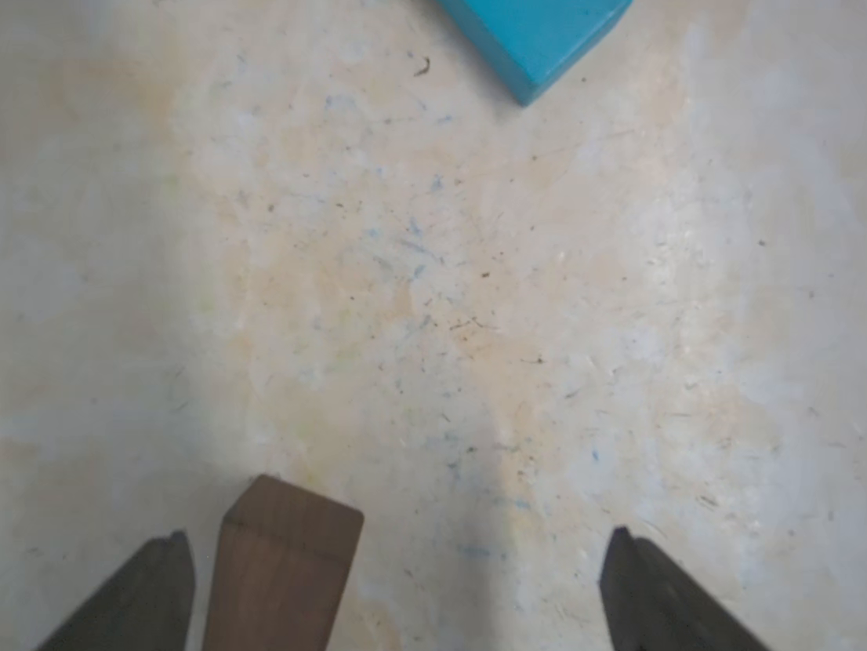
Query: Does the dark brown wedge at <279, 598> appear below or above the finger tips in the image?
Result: The dark brown wedge at <279, 598> appears below the finger tips in the image.
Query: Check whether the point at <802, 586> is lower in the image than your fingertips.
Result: Yes.
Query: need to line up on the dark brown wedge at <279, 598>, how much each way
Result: 21 millimeters to the left and 17 millimeters down should do it.
